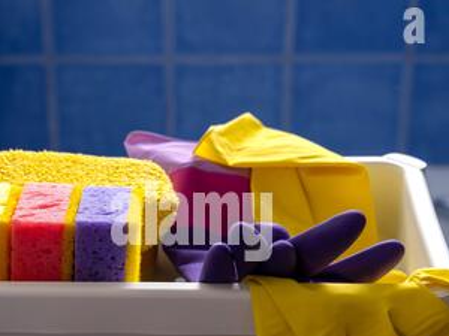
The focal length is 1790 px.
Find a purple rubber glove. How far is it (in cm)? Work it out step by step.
Position in the image: (289, 253)
Edge pixels: (169, 256), (403, 250)
Apparent span = √((403 - 169)² + (256 - 250)²) = 234 px
Physical span ≈ 16.6 cm
Depth = focal length · physical span / apparent span = 1790 · 16.6 / 234 = 127.0 cm
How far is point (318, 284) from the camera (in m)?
1.256
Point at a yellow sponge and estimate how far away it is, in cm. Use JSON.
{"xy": [71, 173], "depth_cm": 135.8}
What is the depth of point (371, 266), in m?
1.274
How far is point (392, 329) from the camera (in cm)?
123.6
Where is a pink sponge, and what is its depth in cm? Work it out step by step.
Position in the image: (44, 233)
Edge pixels: (38, 280), (50, 184)
Apparent span = √((50 - 38)² + (280 - 184)²) = 97 px
Physical span ≈ 6.8 cm
Depth = focal length · physical span / apparent span = 1790 · 6.8 / 97 = 125.5 cm
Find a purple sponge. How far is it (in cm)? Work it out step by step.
Position in the image: (101, 235)
Edge pixels: (96, 281), (107, 187)
Apparent span = √((107 - 96)² + (281 - 187)²) = 95 px
Physical span ≈ 6.7 cm
Depth = focal length · physical span / apparent span = 1790 · 6.7 / 95 = 126.2 cm
